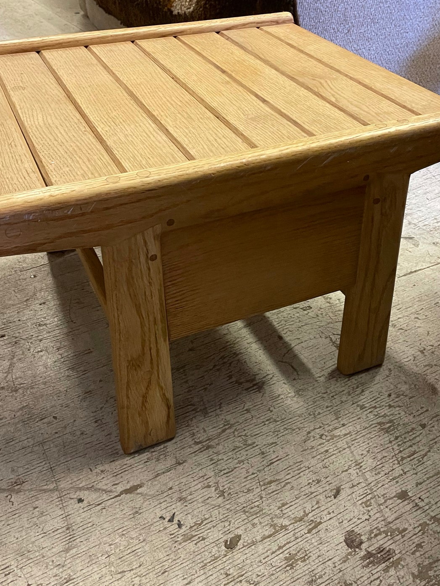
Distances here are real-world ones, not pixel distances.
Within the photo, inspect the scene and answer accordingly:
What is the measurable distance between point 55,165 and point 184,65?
372mm

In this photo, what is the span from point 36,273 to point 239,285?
0.57 m

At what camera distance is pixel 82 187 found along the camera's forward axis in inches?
25.2

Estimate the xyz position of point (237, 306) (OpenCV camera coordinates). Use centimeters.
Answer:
(2, 2, 86)

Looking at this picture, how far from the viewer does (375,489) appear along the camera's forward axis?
2.75 feet

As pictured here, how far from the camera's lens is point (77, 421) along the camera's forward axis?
936 mm

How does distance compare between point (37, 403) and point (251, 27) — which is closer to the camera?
point (37, 403)

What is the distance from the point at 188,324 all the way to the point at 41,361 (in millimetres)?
328

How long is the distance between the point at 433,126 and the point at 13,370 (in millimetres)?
737

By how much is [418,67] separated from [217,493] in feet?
4.47

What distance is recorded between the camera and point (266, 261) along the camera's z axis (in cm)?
83

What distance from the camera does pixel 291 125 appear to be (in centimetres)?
77

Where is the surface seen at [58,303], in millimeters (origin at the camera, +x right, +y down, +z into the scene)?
(-299, 18, 1164)

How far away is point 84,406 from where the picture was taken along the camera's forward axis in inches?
37.9

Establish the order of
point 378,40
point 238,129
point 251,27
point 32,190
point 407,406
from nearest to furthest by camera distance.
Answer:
point 32,190 < point 238,129 < point 407,406 < point 251,27 < point 378,40

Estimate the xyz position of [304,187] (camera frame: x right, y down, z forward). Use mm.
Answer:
(102, -127, 738)

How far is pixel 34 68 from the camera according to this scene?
3.12ft

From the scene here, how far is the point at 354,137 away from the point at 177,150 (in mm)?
212

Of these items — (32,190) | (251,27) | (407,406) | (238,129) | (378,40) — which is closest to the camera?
(32,190)

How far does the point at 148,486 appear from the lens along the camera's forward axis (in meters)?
0.85

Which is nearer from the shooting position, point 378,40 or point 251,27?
point 251,27

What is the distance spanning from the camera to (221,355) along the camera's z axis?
1056mm

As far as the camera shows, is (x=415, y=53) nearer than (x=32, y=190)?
No
